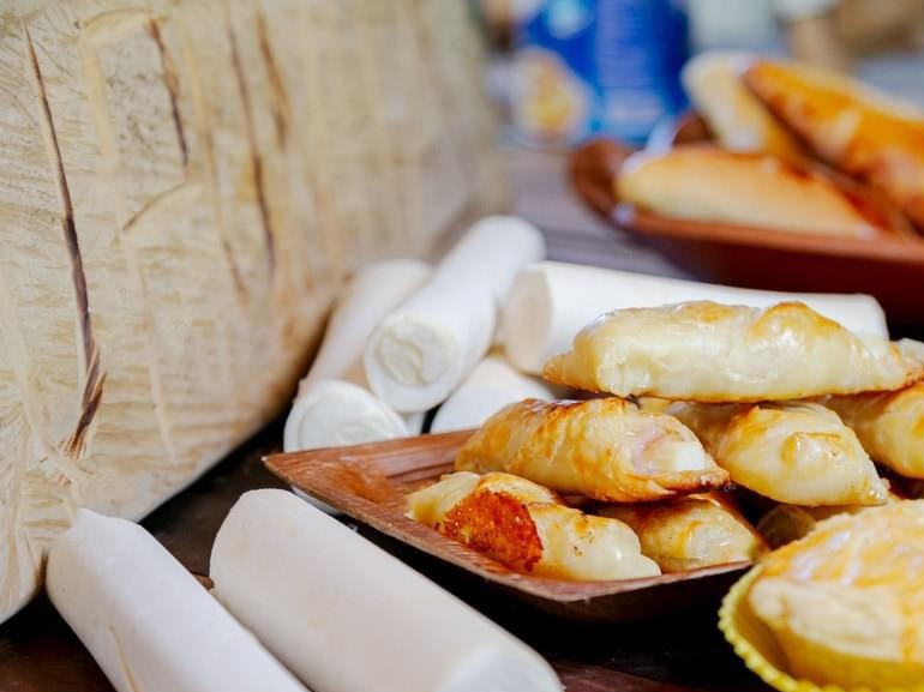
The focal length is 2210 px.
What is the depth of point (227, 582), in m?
0.458
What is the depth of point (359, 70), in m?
0.668
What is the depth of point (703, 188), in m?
0.675
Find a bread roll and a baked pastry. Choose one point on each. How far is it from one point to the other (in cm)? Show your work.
Bread roll: pixel (742, 192), depth ≈ 67.5 cm
Baked pastry: pixel (735, 355), depth ≈ 47.2 cm
Difference across the image ≈ 6.2 cm
Depth difference = 67.5 − 47.2 = 20.3 cm
Total distance = √(difference across the image² + depth difference²) = √(6.2² + 20.3²) = 21.2 cm
